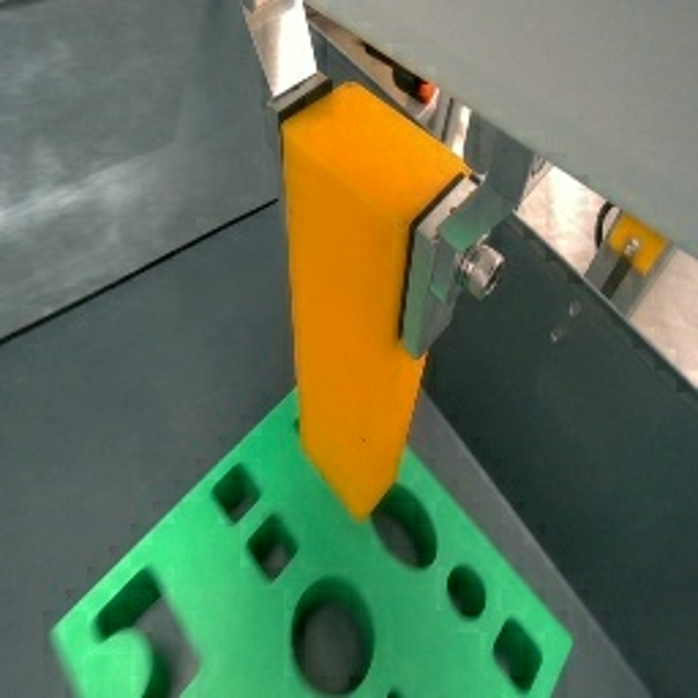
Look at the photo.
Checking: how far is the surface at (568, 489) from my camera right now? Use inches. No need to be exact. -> 13 inches
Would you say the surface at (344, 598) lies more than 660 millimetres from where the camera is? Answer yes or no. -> no
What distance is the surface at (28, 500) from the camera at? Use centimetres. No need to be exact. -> 33 centimetres
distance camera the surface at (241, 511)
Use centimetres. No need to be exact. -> 34 centimetres
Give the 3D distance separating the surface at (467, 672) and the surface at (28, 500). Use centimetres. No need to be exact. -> 34 centimetres
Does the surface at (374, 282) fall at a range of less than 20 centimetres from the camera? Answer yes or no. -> yes
